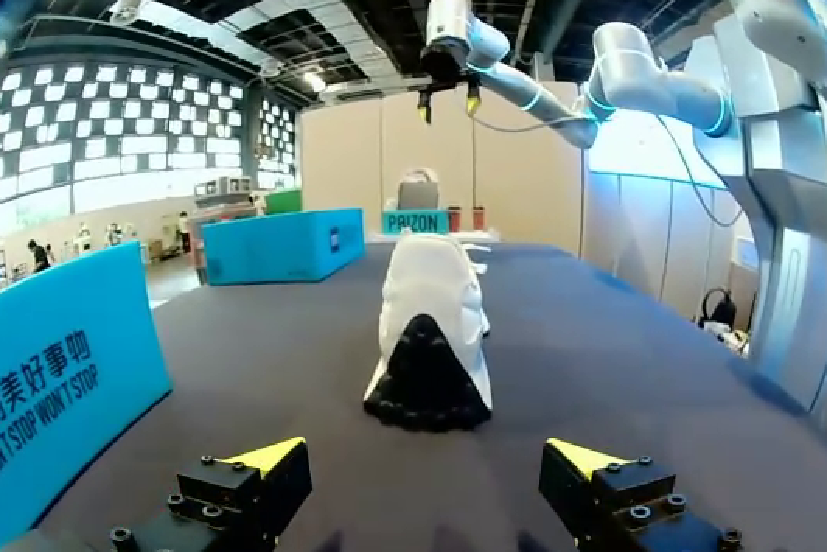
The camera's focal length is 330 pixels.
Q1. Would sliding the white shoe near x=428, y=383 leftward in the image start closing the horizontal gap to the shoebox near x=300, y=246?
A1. yes

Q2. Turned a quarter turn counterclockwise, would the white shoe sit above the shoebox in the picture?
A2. yes

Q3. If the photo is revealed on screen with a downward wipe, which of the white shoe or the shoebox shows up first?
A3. the shoebox

